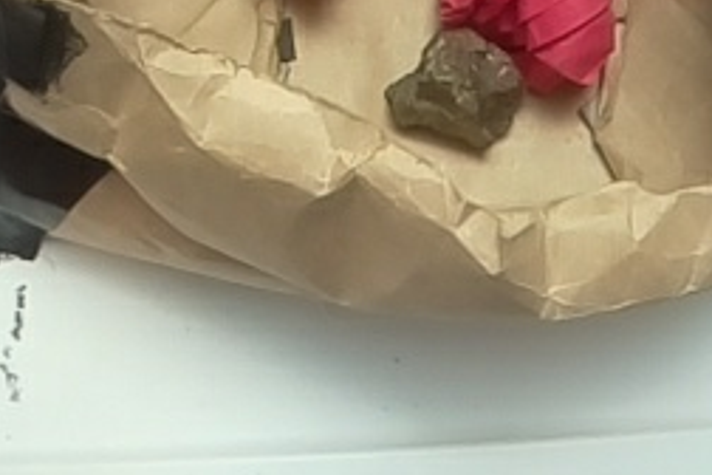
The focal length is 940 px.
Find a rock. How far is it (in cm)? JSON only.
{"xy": [456, 91], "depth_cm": 27.8}
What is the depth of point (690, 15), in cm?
29.2
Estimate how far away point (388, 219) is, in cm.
18.1
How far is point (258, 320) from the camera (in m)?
0.29
